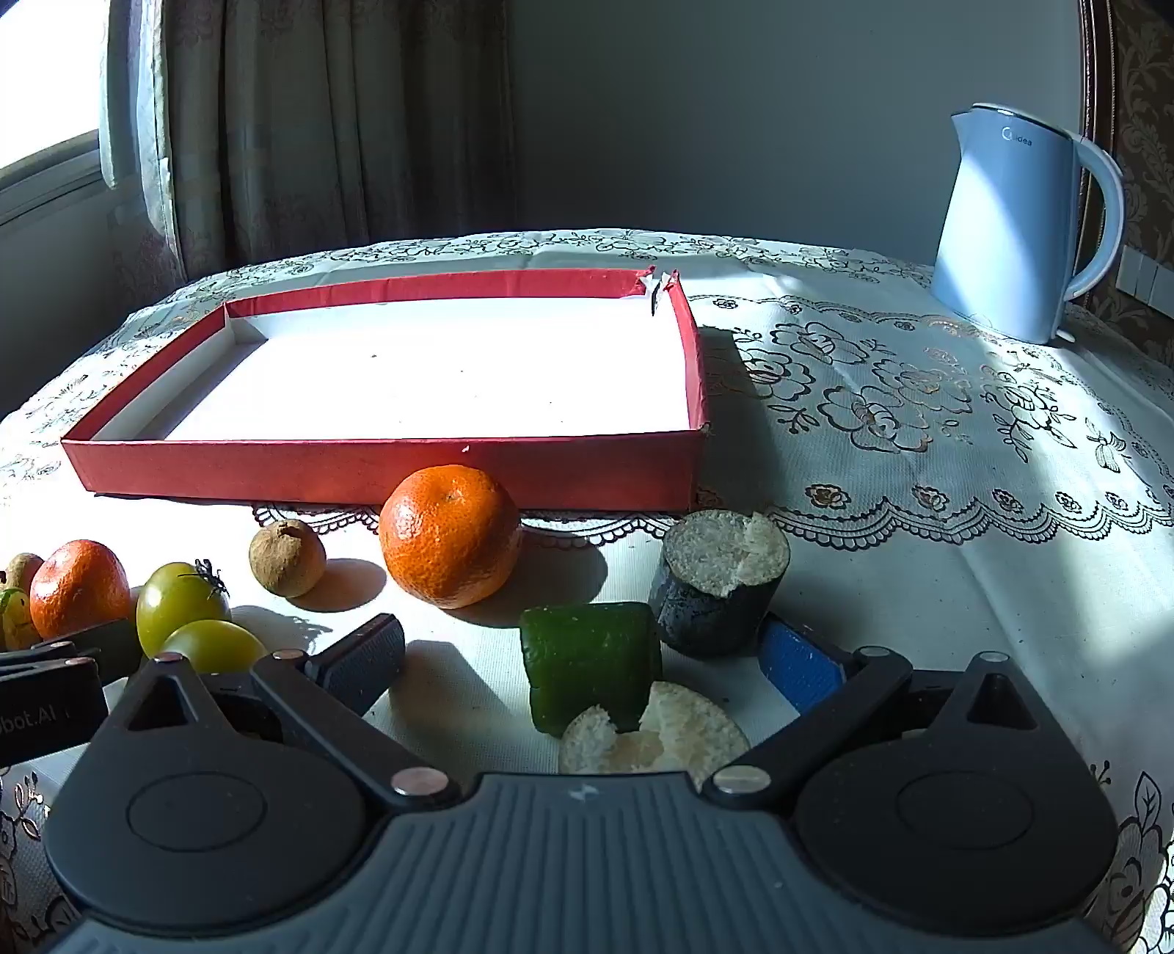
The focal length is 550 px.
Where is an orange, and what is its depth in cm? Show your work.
Pixel: (450, 528)
Endpoints: (438, 466), (463, 606)
Span in pixels = √((463 − 438)² + (606 − 466)²) = 142 px
Actual span ≈ 4.2 cm
Depth = focal length × actual span / span in pixels = 550 × 4.2 / 142 = 16.3 cm
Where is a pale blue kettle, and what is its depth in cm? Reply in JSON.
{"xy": [1004, 266], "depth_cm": 37.4}
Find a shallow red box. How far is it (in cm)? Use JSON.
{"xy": [116, 452], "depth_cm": 18.5}
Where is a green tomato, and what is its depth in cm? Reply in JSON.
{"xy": [181, 594], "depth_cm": 12.9}
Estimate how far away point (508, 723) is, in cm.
13.5
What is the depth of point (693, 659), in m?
0.150
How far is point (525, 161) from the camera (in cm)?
115.3
